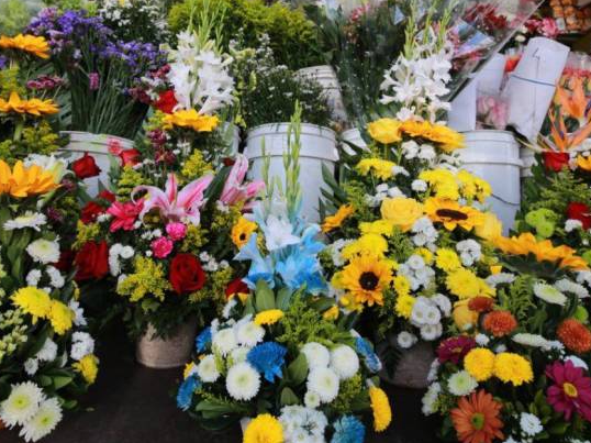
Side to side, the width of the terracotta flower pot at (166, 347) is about 0.14 m.
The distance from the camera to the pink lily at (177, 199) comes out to 1.28 m.
